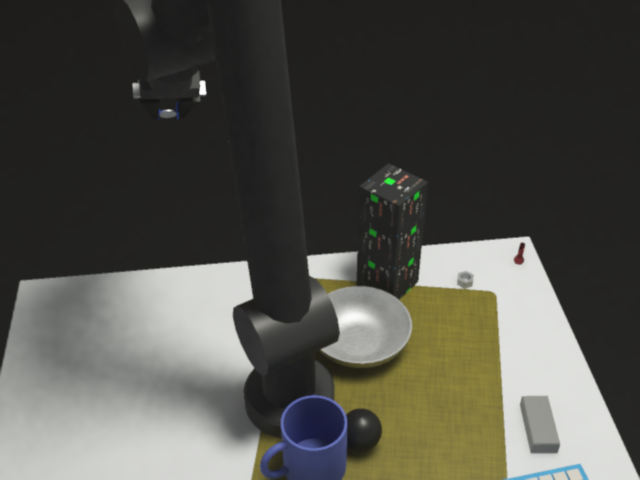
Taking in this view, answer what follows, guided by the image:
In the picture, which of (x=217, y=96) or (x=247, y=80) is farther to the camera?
(x=217, y=96)

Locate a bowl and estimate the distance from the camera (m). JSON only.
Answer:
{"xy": [368, 327], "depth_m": 1.300}

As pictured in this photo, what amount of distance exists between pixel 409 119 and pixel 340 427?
2049 millimetres

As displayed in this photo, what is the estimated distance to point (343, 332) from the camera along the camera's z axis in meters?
1.29

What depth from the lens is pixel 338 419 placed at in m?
1.09

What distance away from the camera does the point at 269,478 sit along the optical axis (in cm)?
107.7

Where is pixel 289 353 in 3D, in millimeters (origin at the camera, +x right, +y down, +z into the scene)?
(-38, 141, 1049)

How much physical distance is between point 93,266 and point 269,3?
1.77 metres

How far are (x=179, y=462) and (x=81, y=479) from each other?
129 millimetres

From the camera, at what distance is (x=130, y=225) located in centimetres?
259.3

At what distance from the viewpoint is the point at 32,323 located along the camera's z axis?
131.9cm

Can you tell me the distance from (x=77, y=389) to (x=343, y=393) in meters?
0.39

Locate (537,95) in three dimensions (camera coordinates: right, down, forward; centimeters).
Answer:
(80.5, -53.5, 312.1)

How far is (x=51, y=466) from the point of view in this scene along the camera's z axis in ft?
3.69

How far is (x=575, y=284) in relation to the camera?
2.38 metres

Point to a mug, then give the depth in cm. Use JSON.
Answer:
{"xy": [311, 431], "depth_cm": 113.8}

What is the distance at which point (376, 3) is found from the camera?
12.101 ft

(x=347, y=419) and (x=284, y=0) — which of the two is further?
(x=284, y=0)

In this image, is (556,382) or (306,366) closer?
(306,366)
